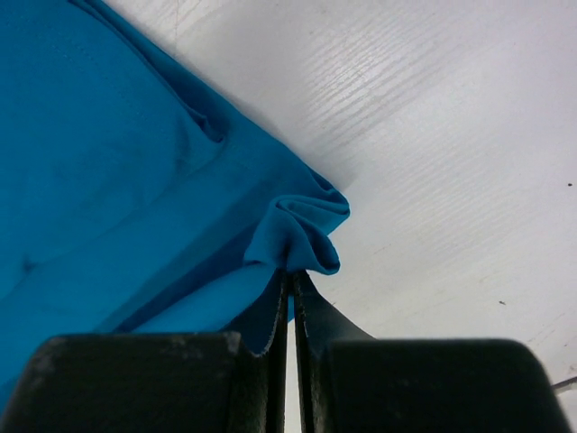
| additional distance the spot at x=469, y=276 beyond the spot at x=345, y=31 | 86 mm |
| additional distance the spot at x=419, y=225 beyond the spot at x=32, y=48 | 64 mm |
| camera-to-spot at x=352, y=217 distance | 190 mm |
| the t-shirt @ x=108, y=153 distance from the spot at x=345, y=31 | 113 mm |
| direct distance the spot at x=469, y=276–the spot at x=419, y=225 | 59 mm |
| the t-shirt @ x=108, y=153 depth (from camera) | 156 mm |
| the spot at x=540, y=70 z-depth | 150 mm |
